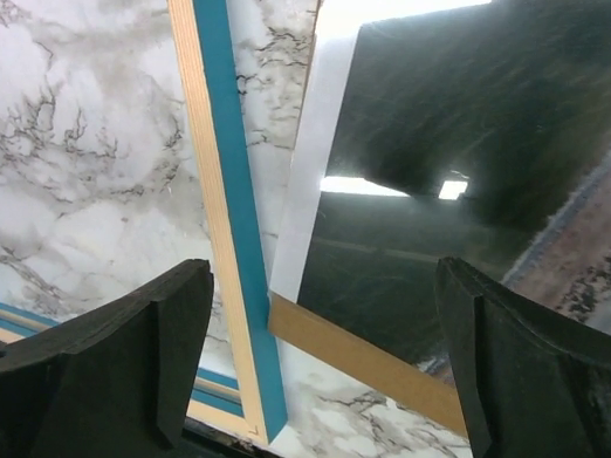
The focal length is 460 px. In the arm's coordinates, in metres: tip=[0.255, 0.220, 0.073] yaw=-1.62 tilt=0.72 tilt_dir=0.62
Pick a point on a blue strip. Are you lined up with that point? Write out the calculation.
Blue strip: at (265, 353)
Spot straight below the gripper: (388, 219)
Error right in the image ≈ -0.069 m
Error up in the image ≈ -0.087 m
Image right, in the arm's axes = (cos(yaw), sin(yaw)) = (cos(-1.62), sin(-1.62)) = (-0.049, -0.999)
Image up, in the arm's axes = (-sin(yaw), cos(yaw)) = (0.999, -0.049)
Move = error right × image right + error up × image up = -0.069 × (-0.049, -0.999) + (-0.087) × (0.999, -0.049) = (-0.084, 0.073) m
Goal = tip + move = (0.255, 0.220) + (-0.084, 0.073) = (0.171, 0.293) m
Length of the move = √((-0.084)² + 0.073²) = 0.111 m
Lined up (within 0.02 m)? 0.111 ≥ 0.02, so no
